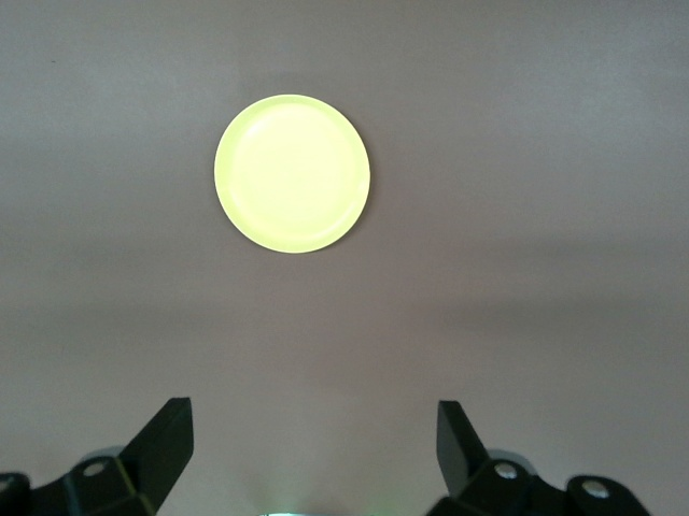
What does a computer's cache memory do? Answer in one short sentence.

It keeps frequently used data close to the processor so it can be reached quickly.

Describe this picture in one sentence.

A bright yellow-green disc, which looks like a plate, rests on a plain grey surface, with two black gripper fingers reaching in from the bottom corners.

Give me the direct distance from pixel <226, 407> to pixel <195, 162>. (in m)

About 0.339m.

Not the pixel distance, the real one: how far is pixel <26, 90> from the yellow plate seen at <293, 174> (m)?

They're about 0.335m apart.

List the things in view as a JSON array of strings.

["yellow-green plate", "grey surface", "black gripper fingers", "screws"]

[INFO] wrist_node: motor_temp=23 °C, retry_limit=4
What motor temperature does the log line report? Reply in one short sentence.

The log line reports a motor temperature of 23 °C.

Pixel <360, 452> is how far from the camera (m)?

Roughly 0.594m from the viewpoint.

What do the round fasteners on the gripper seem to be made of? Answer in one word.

Metal

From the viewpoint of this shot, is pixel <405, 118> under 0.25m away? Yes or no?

No.

